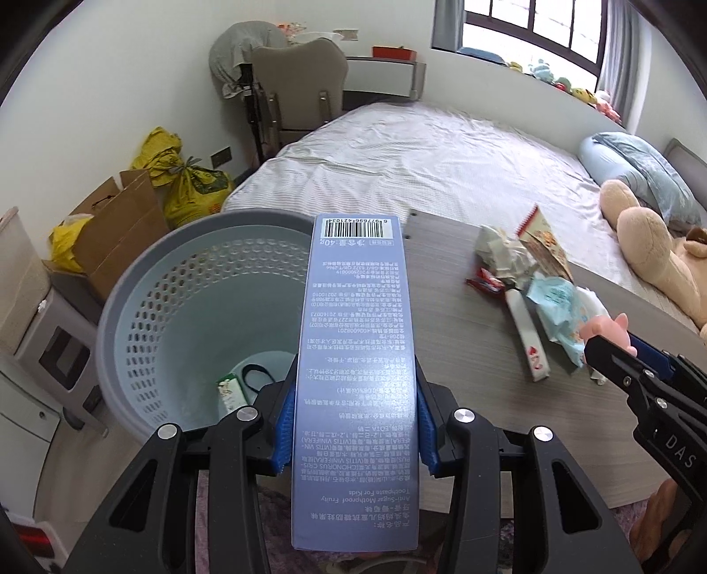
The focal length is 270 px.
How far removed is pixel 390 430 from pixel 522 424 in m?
0.153

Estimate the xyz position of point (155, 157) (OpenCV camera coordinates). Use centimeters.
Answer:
(-83.4, -60.1, 79.0)

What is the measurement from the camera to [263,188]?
1.736 feet

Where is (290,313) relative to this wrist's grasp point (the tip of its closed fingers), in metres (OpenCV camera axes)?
(-0.090, -0.017, 0.242)

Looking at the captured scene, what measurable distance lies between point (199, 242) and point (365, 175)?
41.1cm

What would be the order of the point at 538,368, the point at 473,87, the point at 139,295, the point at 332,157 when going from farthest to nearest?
the point at 473,87 > the point at 332,157 > the point at 139,295 > the point at 538,368

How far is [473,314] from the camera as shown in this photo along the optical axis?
22.8 centimetres

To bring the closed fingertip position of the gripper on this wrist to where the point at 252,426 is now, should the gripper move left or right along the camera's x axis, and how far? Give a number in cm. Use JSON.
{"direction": "left", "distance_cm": 3.0}

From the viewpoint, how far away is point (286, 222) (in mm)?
280

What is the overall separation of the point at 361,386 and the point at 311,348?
23 mm

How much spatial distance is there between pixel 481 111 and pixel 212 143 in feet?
5.225

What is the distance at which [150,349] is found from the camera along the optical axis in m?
0.233

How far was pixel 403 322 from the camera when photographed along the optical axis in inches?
4.11

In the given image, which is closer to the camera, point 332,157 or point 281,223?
point 281,223

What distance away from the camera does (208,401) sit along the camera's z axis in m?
0.355

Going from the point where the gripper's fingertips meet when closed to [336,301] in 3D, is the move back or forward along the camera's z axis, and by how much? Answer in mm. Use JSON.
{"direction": "back", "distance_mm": 22}

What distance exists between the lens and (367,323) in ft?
0.340

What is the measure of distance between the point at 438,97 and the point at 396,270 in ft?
5.754

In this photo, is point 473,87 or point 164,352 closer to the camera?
point 164,352

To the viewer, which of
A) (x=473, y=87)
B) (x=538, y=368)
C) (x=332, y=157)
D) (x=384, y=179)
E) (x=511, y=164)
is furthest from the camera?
(x=473, y=87)

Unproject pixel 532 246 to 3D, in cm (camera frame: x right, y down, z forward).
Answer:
(16.2, -5.0, 20.5)

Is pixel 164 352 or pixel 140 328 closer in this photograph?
pixel 140 328

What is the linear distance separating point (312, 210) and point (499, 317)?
1.219 feet

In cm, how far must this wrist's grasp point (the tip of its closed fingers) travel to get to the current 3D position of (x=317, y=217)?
7.9

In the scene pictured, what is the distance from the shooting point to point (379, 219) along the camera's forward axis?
132 mm

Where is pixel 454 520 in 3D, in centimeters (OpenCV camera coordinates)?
(2.2, 5.0, 4.3)

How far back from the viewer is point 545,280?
205 mm
